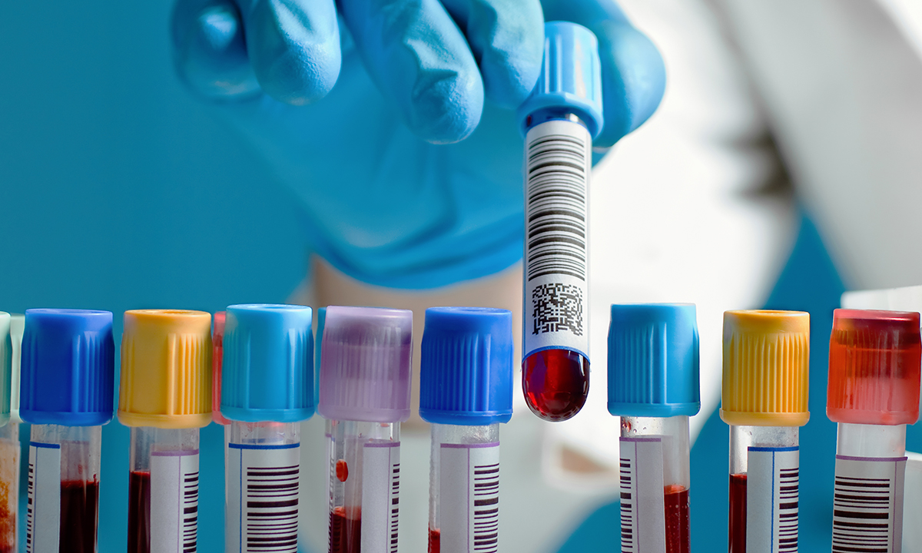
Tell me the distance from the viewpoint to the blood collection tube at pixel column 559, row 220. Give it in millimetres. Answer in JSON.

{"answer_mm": 180}

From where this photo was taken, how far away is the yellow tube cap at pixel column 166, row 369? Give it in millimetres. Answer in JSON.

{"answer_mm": 180}

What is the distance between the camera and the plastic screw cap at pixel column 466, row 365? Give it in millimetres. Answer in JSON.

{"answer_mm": 177}

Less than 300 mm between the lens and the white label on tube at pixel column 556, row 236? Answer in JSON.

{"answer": true}

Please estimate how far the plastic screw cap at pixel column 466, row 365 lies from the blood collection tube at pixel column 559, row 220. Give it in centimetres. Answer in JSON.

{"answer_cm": 3.3}

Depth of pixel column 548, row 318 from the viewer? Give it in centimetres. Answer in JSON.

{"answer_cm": 17.5}

